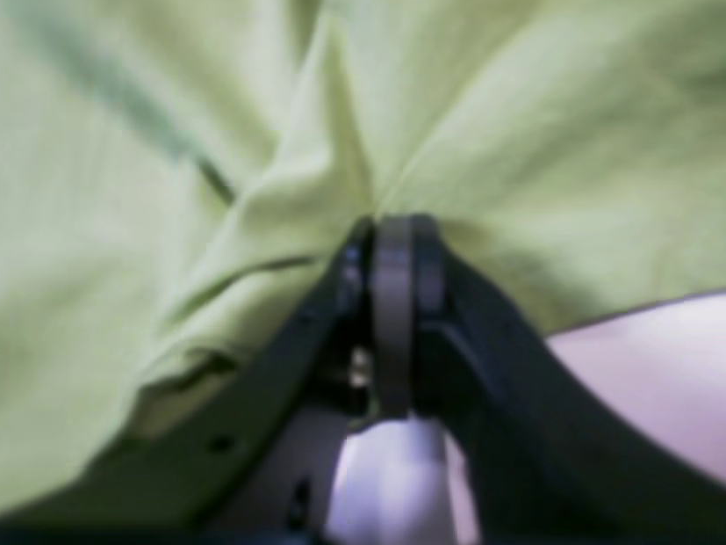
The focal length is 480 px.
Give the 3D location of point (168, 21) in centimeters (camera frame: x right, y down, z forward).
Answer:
(-5.6, -7.3, 14.5)

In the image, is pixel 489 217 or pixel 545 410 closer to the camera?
pixel 545 410

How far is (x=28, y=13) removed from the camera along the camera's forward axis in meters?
0.15

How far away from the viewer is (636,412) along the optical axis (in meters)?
0.11

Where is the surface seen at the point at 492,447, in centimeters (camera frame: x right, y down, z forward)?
(1.9, 2.6, 6.9)

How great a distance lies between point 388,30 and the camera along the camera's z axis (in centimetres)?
13.0

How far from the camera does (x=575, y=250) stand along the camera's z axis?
0.12 m

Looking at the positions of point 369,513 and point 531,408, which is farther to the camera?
point 369,513

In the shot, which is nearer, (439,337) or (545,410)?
(545,410)

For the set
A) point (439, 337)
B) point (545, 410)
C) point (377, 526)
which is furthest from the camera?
point (377, 526)

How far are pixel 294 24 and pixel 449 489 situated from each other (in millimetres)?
133

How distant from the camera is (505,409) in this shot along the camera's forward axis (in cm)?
6.3

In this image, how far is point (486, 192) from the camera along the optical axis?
0.400 ft

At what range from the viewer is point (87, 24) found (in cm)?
14.6

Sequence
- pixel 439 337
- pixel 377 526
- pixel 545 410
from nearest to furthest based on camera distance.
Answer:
1. pixel 545 410
2. pixel 439 337
3. pixel 377 526

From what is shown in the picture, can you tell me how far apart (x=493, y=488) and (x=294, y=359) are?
3.6cm

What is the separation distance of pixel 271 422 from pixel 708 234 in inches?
4.37

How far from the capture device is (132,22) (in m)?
0.14

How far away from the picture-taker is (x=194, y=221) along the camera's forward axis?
14.0cm

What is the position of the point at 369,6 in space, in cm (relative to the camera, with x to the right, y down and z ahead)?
(0.2, -7.3, 13.3)

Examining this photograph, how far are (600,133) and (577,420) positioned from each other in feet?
0.29

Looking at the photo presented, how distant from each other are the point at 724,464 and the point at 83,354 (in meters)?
0.17

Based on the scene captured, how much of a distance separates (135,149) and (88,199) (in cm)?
2.0
